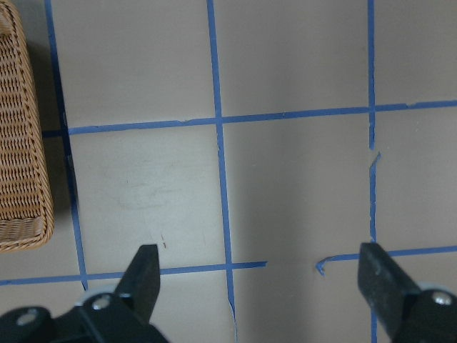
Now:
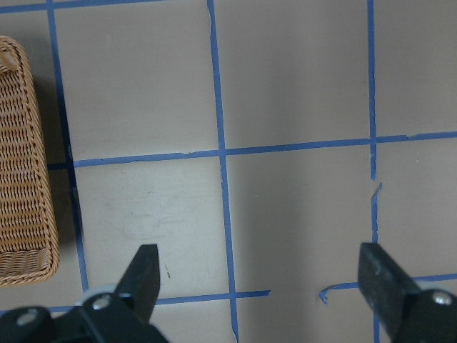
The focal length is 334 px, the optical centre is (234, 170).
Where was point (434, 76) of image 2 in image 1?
[435, 43]
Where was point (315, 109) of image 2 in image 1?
[314, 76]
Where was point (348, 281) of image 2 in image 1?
[346, 252]
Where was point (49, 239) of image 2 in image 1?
[43, 204]
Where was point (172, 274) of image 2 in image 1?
[168, 245]
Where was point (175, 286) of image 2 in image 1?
[171, 257]
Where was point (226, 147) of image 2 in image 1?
[223, 115]
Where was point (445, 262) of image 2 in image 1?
[444, 234]
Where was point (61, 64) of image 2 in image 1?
[55, 29]
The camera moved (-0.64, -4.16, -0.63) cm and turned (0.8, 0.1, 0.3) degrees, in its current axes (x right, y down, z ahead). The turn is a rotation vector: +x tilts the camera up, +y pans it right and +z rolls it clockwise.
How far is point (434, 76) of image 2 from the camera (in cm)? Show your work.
Match in image 1: (435, 43)
Lens distortion: small
With the camera's turn undone = (435, 43) rotated by (-0.8, -0.1, -0.3) degrees = (433, 47)
Parallax in y = 47 − 76 = -29 px
Pixels from centre = 47 − 170 = -123 px
Depth = (focal length × move down − pixels from centre × move ahead) ÷ parallax = (334 × (-4.16) − (-123) × (-0.63)) ÷ (-29) = (-1389.44 − 77.49) ÷ (-29) = -1466.93 ÷ (-29) = 50.6 cm
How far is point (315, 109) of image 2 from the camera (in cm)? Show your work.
Match in image 1: (314, 76)
Lens distortion: small
With the camera's turn undone = (314, 76) rotated by (-0.8, -0.1, -0.3) degrees = (313, 81)
Parallax in y = 81 − 109 = -28 px
Pixels from centre = 81 − 170 = -89 px
Depth = (focal length × move down − pixels from centre × move ahead) ÷ parallax = (334 × (-4.16) − (-89) × (-0.63)) ÷ (-28) = (-1389.44 − 56.07) ÷ (-28) = -1445.51 ÷ (-28) = 51.6 cm
